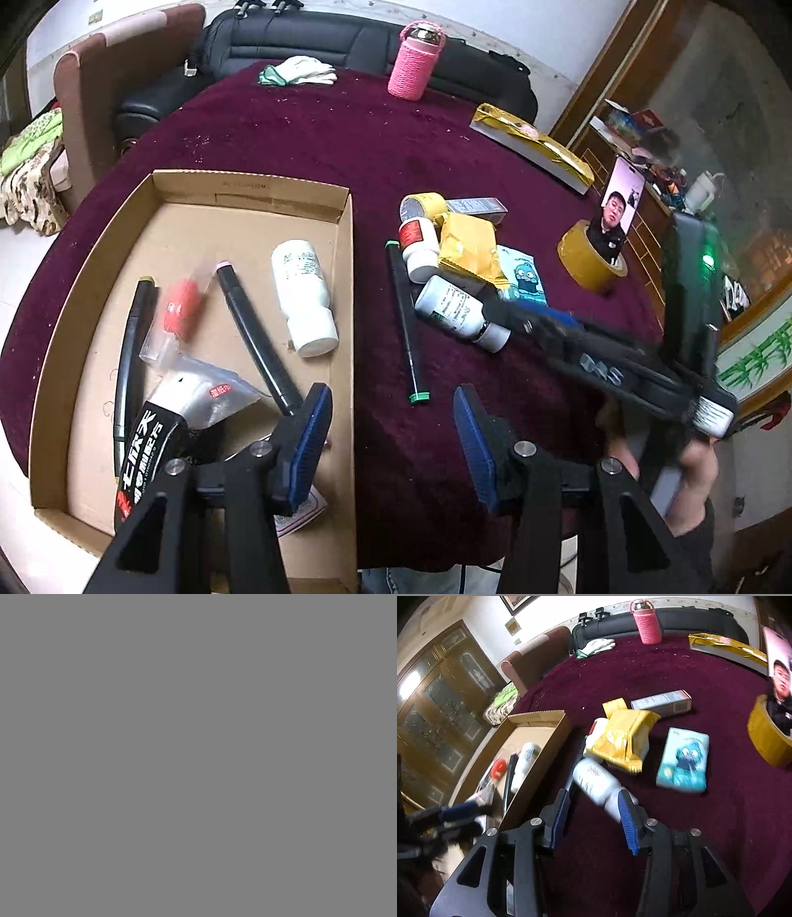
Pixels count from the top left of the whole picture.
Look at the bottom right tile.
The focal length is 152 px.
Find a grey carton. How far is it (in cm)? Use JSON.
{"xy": [661, 702], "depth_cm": 19.3}
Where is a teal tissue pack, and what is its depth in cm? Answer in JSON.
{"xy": [683, 759], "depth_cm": 14.5}
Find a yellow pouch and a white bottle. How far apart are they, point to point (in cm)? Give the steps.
Yellow pouch: pixel (624, 739), depth ≈ 15.3 cm
White bottle: pixel (595, 781), depth ≈ 15.8 cm
Gap in the image plane ≈ 5.3 cm
Depth gap = 15.8 - 15.3 = 0.5 cm
Distance = sqrt(gap in the image plane^2 + depth gap^2) = sqrt(5.3^2 + 0.5^2) = 5.3 cm
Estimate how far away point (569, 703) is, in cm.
33.4
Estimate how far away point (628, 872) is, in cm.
11.7
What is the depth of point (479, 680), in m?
2.18
